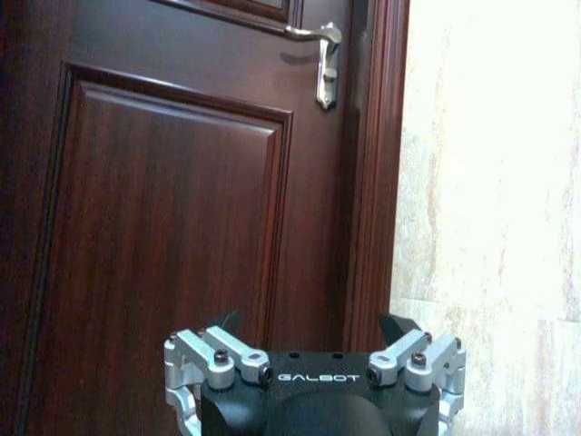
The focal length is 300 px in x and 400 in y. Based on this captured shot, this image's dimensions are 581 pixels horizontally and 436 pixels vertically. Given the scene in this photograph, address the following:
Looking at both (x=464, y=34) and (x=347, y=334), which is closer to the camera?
(x=347, y=334)

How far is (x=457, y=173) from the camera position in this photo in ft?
1.870

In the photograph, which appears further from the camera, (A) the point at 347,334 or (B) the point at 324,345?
(B) the point at 324,345

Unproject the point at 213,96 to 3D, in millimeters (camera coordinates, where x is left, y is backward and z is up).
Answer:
(158, -586, 187)

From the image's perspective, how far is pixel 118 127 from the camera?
551 mm

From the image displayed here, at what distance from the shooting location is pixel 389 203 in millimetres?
521

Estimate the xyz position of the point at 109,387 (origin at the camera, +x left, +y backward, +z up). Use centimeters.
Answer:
(33.2, -53.3, -22.1)

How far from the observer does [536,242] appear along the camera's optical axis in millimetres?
595

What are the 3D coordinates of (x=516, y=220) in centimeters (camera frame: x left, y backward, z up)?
(-44.1, -58.9, 0.4)

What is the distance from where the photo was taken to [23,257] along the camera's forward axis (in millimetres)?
511

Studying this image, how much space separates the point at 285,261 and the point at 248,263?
2.91 inches

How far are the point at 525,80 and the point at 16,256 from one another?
3.245 feet

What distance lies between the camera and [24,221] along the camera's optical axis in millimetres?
513

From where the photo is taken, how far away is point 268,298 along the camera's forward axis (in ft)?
1.935

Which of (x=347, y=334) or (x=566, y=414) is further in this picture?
(x=566, y=414)

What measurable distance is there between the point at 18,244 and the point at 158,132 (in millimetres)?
271

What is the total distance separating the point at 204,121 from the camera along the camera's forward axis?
1.908ft

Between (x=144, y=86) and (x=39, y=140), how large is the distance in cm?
18.9

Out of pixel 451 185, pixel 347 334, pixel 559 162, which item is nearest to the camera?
pixel 347 334

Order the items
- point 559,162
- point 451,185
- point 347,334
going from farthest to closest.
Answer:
1. point 559,162
2. point 451,185
3. point 347,334

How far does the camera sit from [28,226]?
51.4cm

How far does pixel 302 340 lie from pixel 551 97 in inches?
25.13

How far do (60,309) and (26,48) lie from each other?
0.349m
